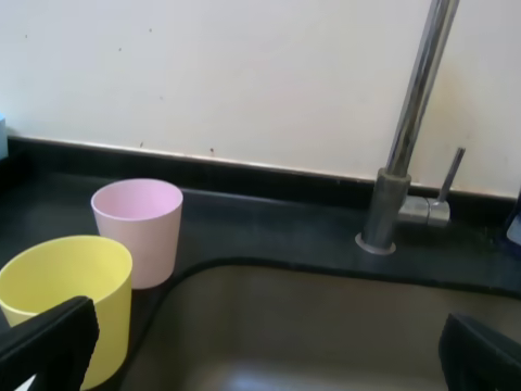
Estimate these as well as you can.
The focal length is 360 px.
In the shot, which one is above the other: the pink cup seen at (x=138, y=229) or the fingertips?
The pink cup seen at (x=138, y=229) appears above the fingertips in the shot.
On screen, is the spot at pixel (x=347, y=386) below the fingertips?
Yes.
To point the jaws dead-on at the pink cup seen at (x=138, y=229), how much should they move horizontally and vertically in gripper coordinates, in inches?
The in-plane displacement from the gripper axis to the pink cup seen at (x=138, y=229) amounts to 4.4 inches to the left and 3.4 inches down.
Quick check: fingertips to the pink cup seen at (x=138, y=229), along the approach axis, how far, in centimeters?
The pink cup seen at (x=138, y=229) lies ahead of the gripper tips, along the gripper axis, by 17.5 centimeters.
